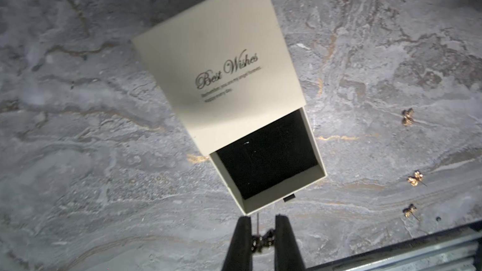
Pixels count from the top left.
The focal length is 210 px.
- Locate the cream card box with one point.
- (225, 62)
